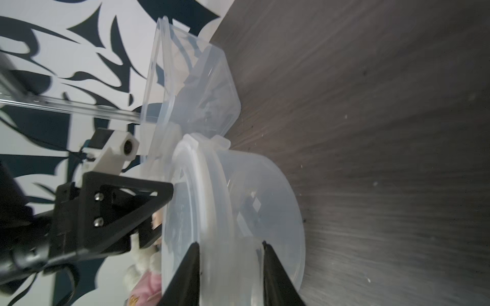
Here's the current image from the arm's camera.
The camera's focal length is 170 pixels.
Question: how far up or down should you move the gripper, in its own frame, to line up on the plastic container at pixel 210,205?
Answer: up by 0.025 m

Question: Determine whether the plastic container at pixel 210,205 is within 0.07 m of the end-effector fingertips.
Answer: yep

